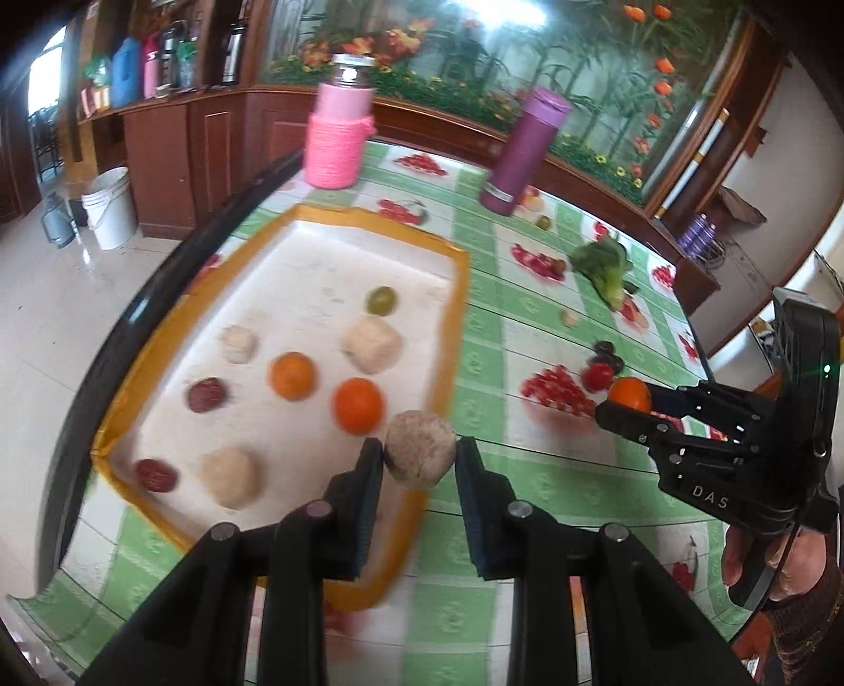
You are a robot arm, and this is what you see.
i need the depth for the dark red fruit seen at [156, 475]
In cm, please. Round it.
That's 14 centimetres.

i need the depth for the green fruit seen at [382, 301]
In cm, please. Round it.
That's 26 centimetres.

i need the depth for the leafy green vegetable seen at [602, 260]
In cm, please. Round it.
That's 40 centimetres.

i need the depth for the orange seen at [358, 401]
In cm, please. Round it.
That's 19 centimetres.

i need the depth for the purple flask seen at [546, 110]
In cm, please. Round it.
That's 31 centimetres.

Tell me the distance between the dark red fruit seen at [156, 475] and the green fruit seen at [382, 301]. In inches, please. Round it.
Somewhere around 8 inches.

